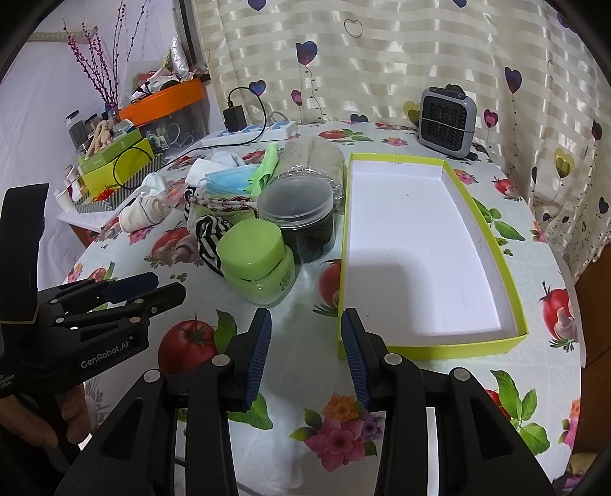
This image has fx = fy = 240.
Tell me the distance from the viewpoint to point (441, 81).
(1) 36.5 centimeters
(2) 20.2 centimeters
(3) 65.8 centimeters
Answer: (1)
I'd like the distance from the camera to point (223, 287).
(1) 22.4 centimeters
(2) 50.0 centimeters
(3) 33.4 centimeters
Answer: (1)
Tell me the distance from the viewpoint to point (366, 451).
(1) 22.8 centimeters
(2) 11.1 centimeters
Answer: (2)
Determine whether point (316, 240) is located at a distance greater than 30 centimeters from the camera.
(1) No
(2) Yes
Answer: (1)
How far into the scene is point (474, 173), counting from the camera?
(1) 17.2 centimeters
(2) 4.8 centimeters
(3) 9.1 centimeters
(4) 32.7 centimeters
Answer: (4)
How far does point (223, 287) sit from point (441, 81)?
(1) 61.4 centimeters
(2) 35.3 centimeters
Answer: (1)
Compute the norm of the vector from point (427, 96) to point (316, 240).
(1) 76.1 centimeters
(2) 39.0 centimeters
(3) 148.6 centimeters
Answer: (2)
